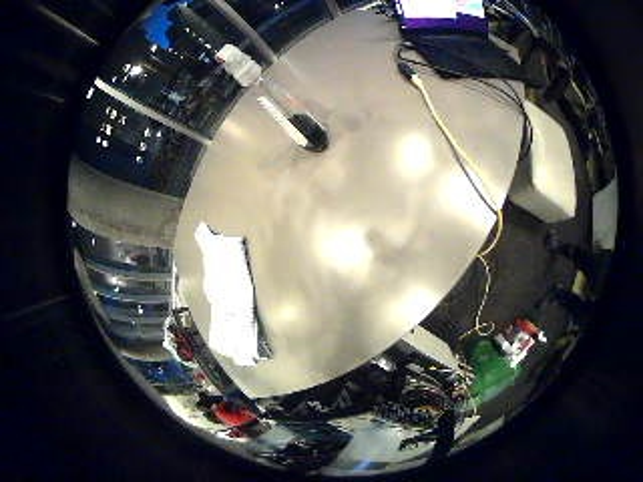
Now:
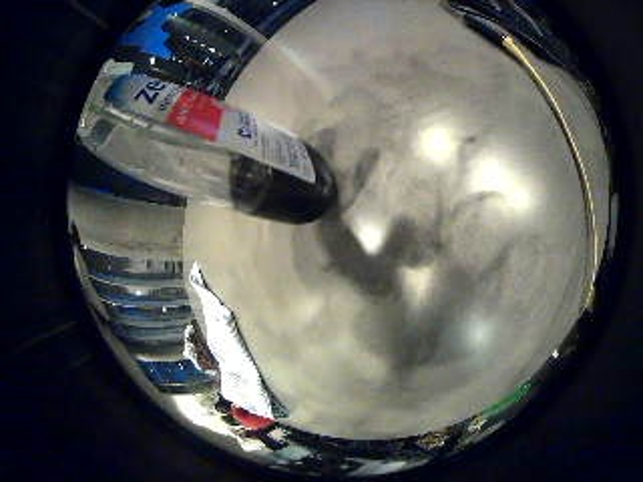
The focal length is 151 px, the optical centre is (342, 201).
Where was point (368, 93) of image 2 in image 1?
[342, 110]
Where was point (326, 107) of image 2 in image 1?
[324, 115]
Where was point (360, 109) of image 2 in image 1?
[338, 116]
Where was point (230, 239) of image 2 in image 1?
[257, 182]
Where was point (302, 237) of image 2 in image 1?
[310, 164]
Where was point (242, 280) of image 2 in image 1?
[264, 202]
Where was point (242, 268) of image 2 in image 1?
[266, 194]
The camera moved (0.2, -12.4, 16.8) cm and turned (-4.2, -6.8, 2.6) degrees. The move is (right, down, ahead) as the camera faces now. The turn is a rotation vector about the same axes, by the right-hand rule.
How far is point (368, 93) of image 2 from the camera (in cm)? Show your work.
In image 1: (342, 110)
Lens distortion: too large to triangulate
Depth ~ 11.5 cm
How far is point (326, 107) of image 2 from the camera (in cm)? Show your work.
In image 1: (324, 115)
Lens distortion: too large to triangulate
Depth ~ 13.6 cm
